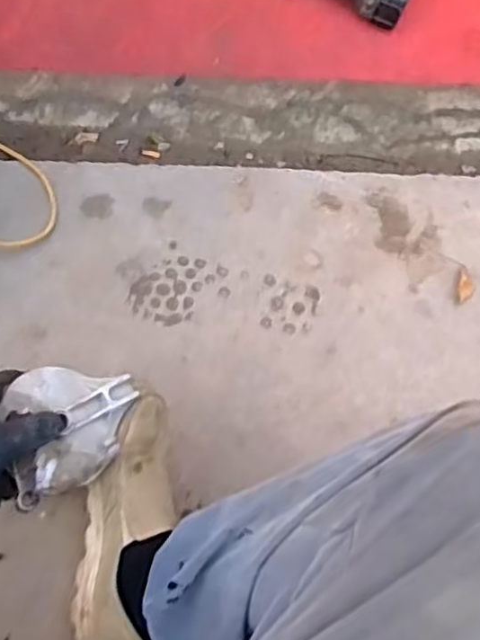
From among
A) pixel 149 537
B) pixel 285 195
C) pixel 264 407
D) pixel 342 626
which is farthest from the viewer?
pixel 285 195

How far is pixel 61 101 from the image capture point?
42.71 inches

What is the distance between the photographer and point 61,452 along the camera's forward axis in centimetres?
72.6

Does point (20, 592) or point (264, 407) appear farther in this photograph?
point (264, 407)

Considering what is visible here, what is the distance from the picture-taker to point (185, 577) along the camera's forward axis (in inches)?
26.20

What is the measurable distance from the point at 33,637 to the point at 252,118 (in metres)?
0.796

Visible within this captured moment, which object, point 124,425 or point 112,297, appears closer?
point 124,425

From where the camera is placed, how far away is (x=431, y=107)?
46.48 inches

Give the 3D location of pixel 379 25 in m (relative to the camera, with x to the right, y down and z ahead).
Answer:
(0.252, -0.527, 1.188)

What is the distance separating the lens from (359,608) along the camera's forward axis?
1.480 feet

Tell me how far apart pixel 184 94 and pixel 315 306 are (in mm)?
415

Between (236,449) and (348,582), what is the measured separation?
0.468 meters

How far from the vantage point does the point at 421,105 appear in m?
1.178

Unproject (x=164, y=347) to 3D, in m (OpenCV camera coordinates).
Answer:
(-0.107, 0.035, 0.970)

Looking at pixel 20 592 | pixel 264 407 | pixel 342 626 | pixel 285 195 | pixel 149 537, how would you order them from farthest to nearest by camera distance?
pixel 285 195, pixel 264 407, pixel 20 592, pixel 149 537, pixel 342 626

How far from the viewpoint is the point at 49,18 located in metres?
1.081

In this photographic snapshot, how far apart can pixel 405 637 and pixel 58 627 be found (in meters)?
0.517

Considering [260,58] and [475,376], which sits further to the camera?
[260,58]

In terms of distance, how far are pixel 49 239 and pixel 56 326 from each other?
141 mm

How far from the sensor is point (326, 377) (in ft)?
3.255

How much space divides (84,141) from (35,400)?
0.512 metres

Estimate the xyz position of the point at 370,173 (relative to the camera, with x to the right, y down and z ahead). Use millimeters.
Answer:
(213, -243, 1130)

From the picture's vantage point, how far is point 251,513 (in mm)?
644
